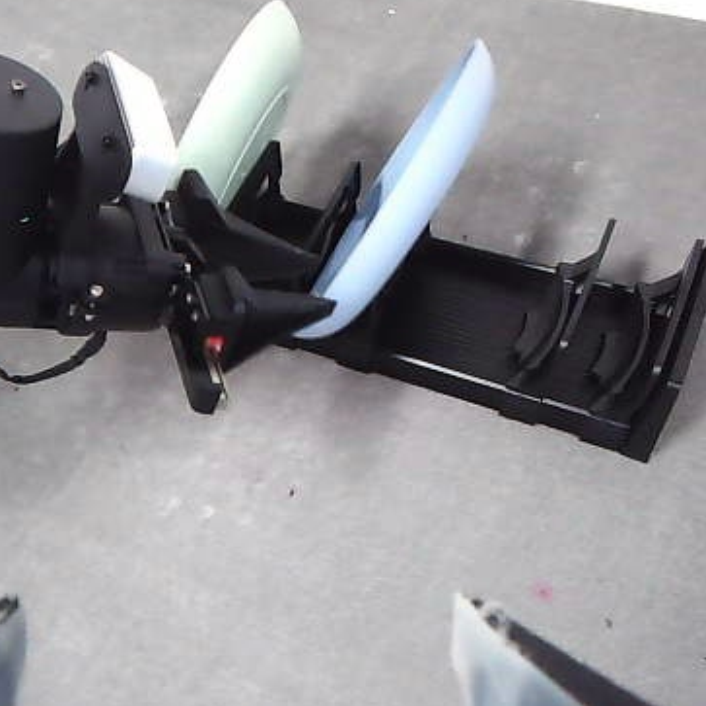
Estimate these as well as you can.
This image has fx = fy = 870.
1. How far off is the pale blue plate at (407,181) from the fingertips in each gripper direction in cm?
7.7 cm to the right, 3.9 cm up, 34.6 cm forward.
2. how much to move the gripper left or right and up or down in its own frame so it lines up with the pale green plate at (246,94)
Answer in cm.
0.5 cm to the left, 8.0 cm up.
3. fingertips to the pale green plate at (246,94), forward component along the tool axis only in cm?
Approx. 38.6 cm.
